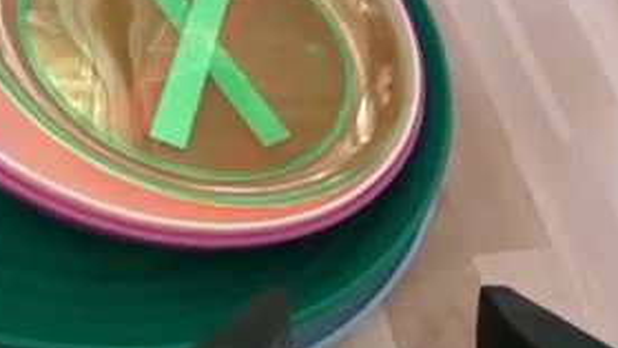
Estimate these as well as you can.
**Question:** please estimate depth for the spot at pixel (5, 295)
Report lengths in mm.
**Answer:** 195 mm

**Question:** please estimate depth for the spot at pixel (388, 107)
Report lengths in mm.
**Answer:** 256 mm

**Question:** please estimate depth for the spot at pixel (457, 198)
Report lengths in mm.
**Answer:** 304 mm

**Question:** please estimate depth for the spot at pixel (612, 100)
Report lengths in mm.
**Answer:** 388 mm

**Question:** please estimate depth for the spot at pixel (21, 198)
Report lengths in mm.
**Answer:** 188 mm

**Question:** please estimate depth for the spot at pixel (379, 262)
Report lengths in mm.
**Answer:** 222 mm

